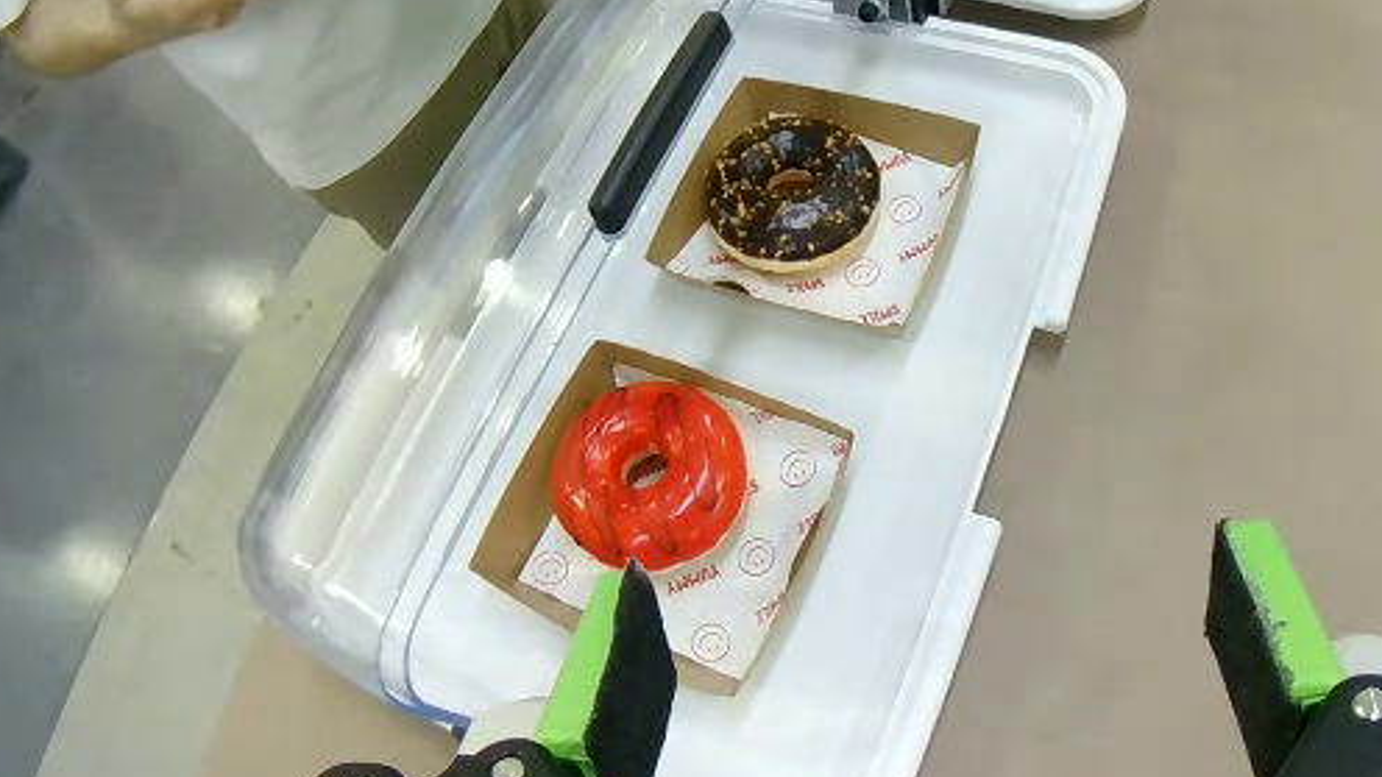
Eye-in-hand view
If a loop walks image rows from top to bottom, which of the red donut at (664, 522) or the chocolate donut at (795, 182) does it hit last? the red donut
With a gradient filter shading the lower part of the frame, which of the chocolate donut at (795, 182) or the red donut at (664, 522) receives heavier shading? the red donut
